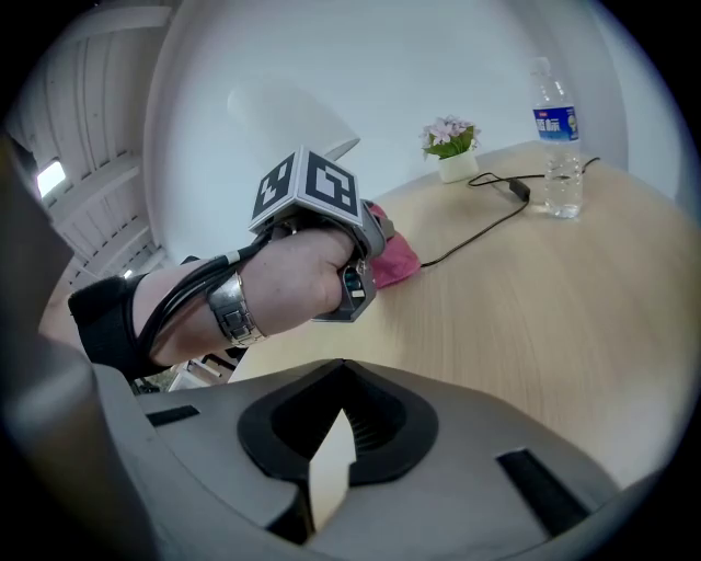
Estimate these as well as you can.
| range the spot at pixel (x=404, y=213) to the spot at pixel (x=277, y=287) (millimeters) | 468 |
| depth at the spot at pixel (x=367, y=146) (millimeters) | 646 |
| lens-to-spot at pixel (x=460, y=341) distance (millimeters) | 150 |
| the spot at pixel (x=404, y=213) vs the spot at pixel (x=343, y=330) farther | spot at pixel (x=404, y=213) |
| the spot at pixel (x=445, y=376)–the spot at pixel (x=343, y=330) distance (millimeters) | 167 |
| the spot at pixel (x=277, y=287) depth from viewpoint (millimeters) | 103 |
